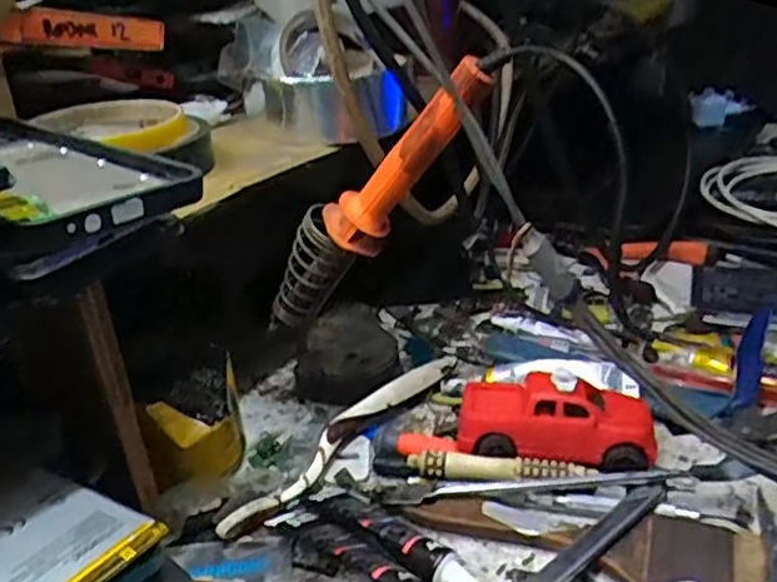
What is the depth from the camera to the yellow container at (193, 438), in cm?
38.3
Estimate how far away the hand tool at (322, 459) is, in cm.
40.1
